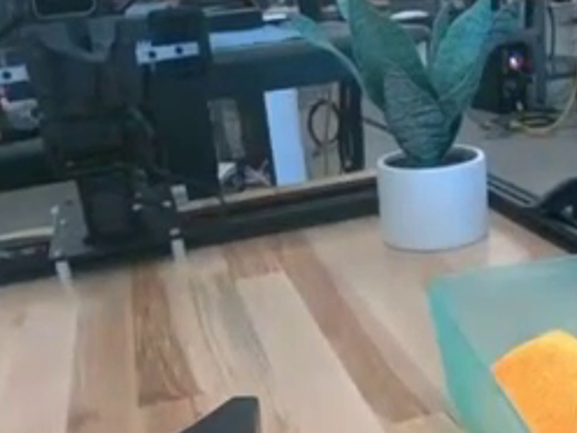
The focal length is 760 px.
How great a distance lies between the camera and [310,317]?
1.870 feet

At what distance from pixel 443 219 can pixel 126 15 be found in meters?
0.312

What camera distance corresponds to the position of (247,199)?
821 millimetres

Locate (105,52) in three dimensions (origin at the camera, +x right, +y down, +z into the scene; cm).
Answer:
(-12.7, -11.4, 55.8)

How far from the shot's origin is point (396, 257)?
0.673 m

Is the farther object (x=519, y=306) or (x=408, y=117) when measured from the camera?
(x=408, y=117)

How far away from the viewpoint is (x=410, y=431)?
40.4 centimetres

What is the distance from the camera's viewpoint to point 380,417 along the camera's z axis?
1.380 ft

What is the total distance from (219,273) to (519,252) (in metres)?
0.268

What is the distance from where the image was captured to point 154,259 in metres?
0.742

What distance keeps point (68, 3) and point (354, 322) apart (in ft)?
1.004

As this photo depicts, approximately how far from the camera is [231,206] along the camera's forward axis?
0.806 meters

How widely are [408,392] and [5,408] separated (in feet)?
0.850

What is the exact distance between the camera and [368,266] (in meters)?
0.661

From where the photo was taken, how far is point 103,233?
0.734 m

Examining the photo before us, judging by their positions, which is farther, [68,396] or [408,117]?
[408,117]

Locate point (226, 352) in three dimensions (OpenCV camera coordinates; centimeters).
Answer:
(-4.2, 9.7, 52.9)

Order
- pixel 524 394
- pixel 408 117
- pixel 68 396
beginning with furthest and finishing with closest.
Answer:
1. pixel 408 117
2. pixel 68 396
3. pixel 524 394

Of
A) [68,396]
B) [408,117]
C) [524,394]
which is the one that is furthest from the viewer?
[408,117]

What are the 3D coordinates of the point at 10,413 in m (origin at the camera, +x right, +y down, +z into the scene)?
(-0.176, 0.126, 0.483)

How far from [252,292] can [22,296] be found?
216mm

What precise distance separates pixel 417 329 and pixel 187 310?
19.2cm

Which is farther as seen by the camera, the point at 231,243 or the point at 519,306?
the point at 231,243
